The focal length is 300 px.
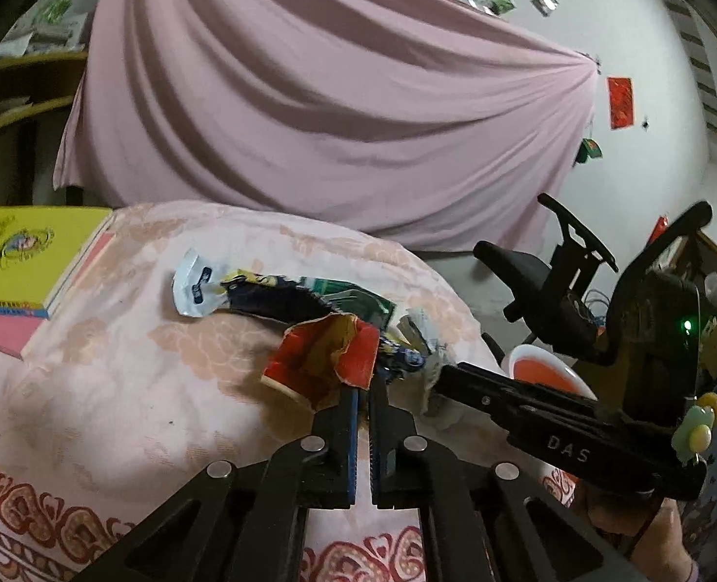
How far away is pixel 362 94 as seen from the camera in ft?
2.43

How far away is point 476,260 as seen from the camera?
1.27 meters

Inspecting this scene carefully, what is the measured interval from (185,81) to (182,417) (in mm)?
829

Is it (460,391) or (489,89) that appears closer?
(460,391)

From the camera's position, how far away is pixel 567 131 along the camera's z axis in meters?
0.93

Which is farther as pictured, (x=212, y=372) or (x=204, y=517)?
(x=212, y=372)

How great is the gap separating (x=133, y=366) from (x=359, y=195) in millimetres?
894

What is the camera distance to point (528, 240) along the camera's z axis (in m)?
1.20

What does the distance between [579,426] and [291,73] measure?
88.8 cm

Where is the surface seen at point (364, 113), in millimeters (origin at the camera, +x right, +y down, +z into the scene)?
(17, -525, 772)

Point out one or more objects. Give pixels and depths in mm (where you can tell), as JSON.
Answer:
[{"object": "yellow book", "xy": [21, 252]}, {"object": "pink flowered cloth", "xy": [114, 369], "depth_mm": 105}, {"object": "pink sheet", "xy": [333, 101], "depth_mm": 723}, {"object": "white wrapper", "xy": [194, 291], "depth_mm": 151}]

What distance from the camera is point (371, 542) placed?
0.293ft

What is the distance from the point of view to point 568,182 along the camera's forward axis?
1143mm

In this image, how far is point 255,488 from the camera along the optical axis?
0.06 metres

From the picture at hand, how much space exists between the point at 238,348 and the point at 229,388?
0.03 m

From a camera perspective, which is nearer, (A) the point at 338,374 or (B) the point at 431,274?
(A) the point at 338,374

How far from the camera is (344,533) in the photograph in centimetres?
9.1

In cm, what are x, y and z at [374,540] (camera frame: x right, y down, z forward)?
(0.7, 10.1, 9.1)
